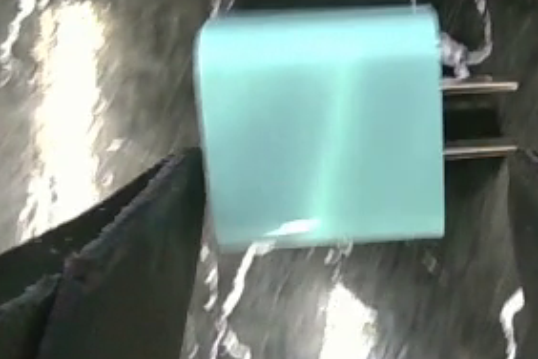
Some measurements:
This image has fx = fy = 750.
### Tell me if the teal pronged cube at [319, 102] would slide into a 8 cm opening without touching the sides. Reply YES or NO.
YES.

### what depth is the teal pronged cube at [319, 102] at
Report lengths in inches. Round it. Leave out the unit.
5

